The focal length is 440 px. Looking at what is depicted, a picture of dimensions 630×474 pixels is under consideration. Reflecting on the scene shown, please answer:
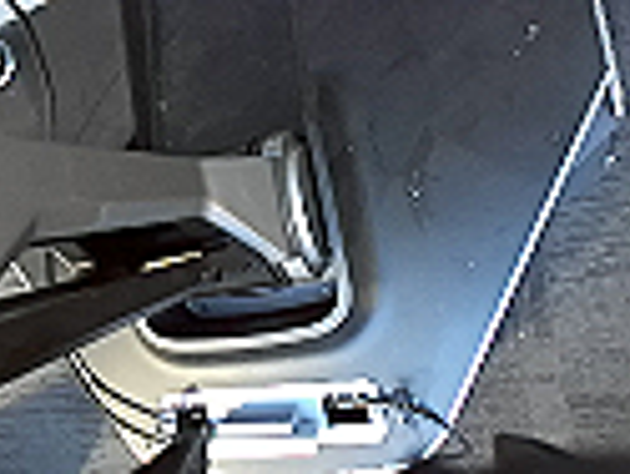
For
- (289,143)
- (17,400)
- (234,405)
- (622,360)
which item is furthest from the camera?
(17,400)

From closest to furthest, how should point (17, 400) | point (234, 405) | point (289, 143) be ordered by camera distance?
point (289, 143) → point (234, 405) → point (17, 400)

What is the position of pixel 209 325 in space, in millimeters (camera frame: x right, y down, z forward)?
(-109, 90, 442)

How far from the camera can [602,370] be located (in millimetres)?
635

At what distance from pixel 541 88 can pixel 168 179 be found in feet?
1.00

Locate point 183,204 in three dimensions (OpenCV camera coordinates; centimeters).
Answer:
(-6.9, -1.7, 22.6)

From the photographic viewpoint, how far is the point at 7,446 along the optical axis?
2.991ft

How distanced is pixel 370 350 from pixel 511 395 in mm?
387

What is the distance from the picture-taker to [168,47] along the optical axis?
0.49 m

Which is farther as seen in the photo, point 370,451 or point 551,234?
point 551,234

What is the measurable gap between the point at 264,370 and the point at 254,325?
0.04 m

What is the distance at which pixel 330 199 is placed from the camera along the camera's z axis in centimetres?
36.7

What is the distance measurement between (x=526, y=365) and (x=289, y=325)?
427mm

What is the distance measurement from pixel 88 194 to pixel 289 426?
303 mm

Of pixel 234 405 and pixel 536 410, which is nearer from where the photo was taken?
pixel 234 405

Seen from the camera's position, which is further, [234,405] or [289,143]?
[234,405]

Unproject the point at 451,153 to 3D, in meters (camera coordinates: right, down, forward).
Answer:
(0.113, -0.070, 0.378)

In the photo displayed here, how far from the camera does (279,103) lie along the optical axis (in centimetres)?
44.3

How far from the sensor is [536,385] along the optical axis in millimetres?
658

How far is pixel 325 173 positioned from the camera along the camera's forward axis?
0.37 m

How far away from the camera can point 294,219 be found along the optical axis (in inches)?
12.68

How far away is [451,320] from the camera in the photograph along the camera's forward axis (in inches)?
14.86

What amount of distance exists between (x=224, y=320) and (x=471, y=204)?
26.3 cm
